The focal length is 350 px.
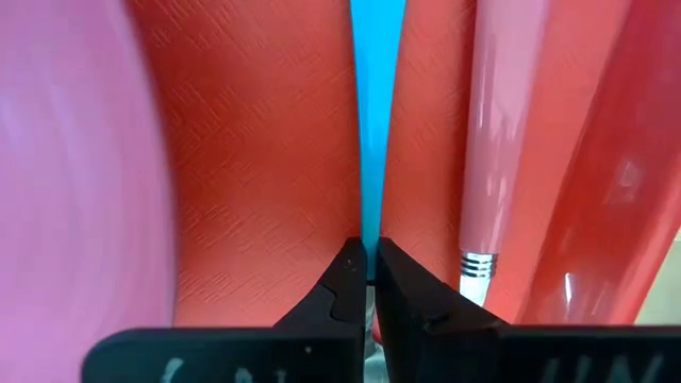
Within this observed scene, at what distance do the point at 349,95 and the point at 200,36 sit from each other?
41 millimetres

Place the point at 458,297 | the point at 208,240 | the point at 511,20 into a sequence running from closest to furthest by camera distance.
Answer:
the point at 458,297
the point at 511,20
the point at 208,240

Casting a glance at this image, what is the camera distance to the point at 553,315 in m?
0.12

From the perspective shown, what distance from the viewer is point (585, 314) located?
0.352 ft

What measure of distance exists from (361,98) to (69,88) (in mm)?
73

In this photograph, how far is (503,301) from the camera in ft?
0.41

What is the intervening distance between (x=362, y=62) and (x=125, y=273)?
0.09 m

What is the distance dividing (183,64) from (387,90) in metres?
0.05

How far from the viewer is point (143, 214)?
9.9cm

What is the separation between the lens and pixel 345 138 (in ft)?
0.32

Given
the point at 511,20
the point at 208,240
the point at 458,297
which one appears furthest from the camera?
the point at 208,240

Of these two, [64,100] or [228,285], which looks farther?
[228,285]

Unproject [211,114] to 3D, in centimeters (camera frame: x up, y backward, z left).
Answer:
(2.2, -9.4, 3.6)

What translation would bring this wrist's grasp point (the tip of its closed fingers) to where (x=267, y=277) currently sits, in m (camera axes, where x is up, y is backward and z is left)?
(-0.008, -0.004, 0.035)

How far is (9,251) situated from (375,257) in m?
0.11

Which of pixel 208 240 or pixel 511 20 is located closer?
pixel 511 20

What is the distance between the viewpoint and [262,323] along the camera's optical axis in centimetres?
11.8

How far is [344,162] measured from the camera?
0.329 feet

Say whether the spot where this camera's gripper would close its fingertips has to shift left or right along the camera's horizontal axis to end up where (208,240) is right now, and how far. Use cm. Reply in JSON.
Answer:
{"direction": "left", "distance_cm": 5.2}

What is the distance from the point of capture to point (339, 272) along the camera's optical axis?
0.08 meters

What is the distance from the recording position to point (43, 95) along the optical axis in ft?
0.28

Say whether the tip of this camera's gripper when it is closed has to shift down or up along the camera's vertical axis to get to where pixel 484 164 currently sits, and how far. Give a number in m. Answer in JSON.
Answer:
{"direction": "up", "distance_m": 0.028}

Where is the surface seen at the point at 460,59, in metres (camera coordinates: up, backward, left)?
(0.038, -0.096, -0.033)

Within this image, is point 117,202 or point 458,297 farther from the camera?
point 117,202

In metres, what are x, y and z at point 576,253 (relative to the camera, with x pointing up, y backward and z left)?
(-0.019, -0.108, -0.074)

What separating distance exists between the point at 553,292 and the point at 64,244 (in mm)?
154

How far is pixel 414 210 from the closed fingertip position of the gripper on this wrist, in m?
0.02
